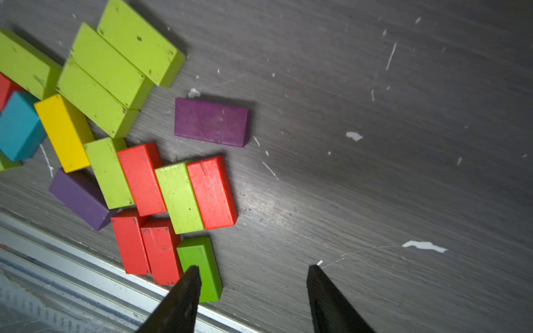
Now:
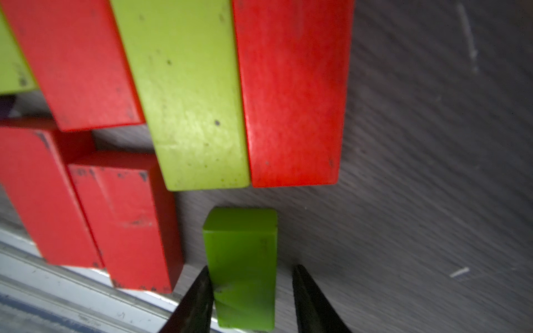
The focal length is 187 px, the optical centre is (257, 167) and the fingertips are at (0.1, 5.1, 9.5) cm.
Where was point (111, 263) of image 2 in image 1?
[154, 270]
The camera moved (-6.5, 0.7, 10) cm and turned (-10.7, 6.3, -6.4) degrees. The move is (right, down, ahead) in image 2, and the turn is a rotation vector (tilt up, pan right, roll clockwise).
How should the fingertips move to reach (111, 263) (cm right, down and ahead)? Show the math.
In image 1: (154, 270)
Lens distortion: small, but non-square pixels can throw off triangulation
Depth: about 8.0 cm
Right of the camera: about -6.3 cm
Down from the camera: about 3.8 cm
Offset = (right, down, depth) - fingertips = (-6.3, 3.8, 8.0) - (0.1, 5.1, 9.5) = (-6.4, -1.3, -1.5) cm
Between the fingers? no
